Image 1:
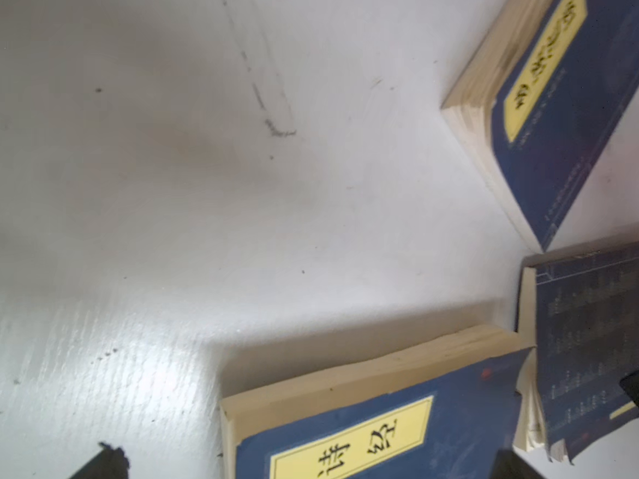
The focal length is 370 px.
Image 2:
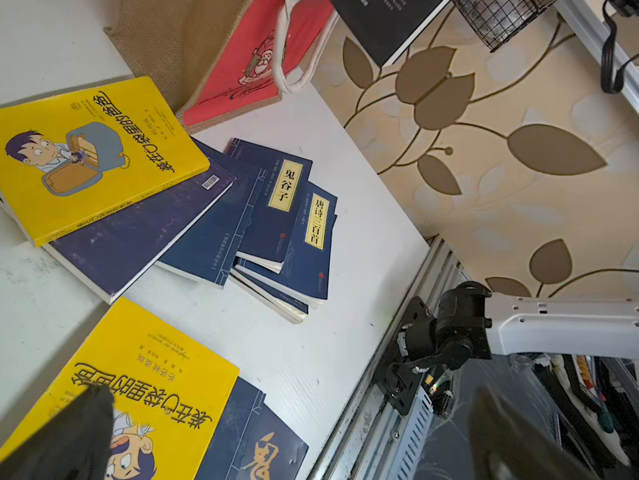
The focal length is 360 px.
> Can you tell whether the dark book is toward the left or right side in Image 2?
Left
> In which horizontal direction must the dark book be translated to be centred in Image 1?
Left
